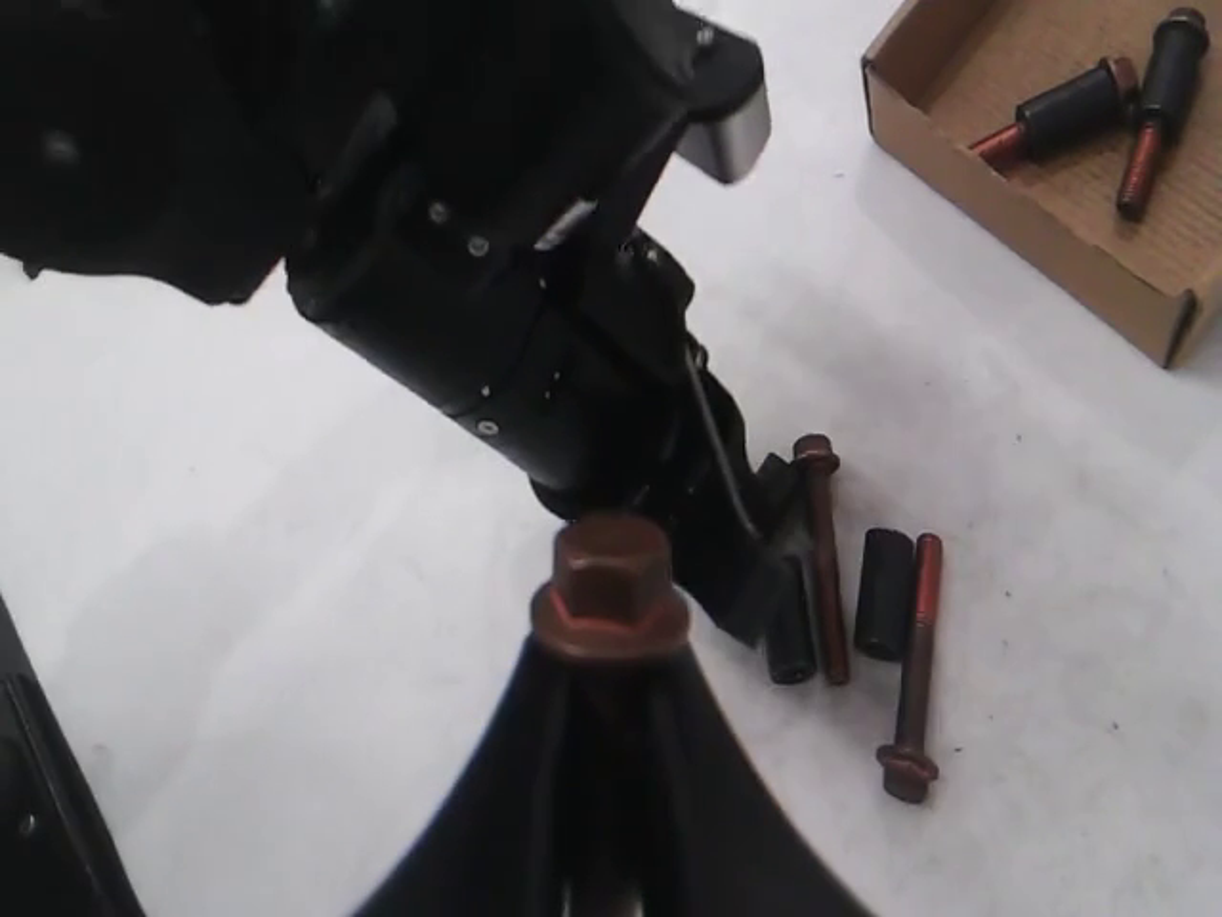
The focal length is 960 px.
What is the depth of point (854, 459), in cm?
35.1
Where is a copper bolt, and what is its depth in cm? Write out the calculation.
Position in the image: (816, 459)
Opposite edges: (813, 437), (845, 683)
Size in pixels = √((845 − 813)² + (683 − 437)²) = 248 px
Actual size ≈ 8.6 cm
Depth = focal length × actual size ÷ size in pixels = 960 × 8.6 ÷ 248 = 33.3 cm
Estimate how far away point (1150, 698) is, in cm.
29.2
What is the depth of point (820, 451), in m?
0.347
